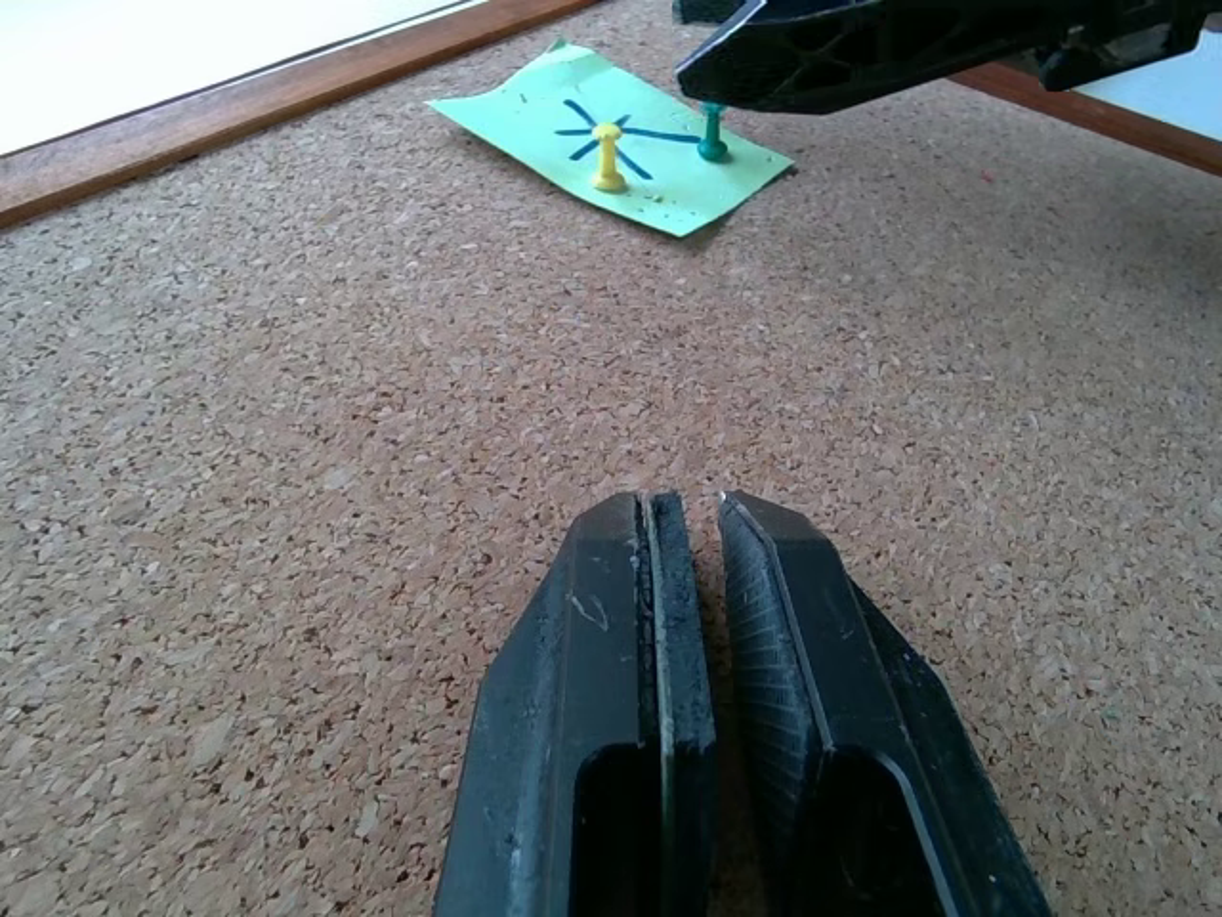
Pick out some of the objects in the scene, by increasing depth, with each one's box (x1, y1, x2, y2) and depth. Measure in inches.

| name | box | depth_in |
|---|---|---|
| yellow push pin | [592, 124, 626, 193] | 6.6 |
| green push pin | [697, 103, 727, 162] | 7.2 |
| green paper note | [430, 42, 792, 237] | 7.4 |

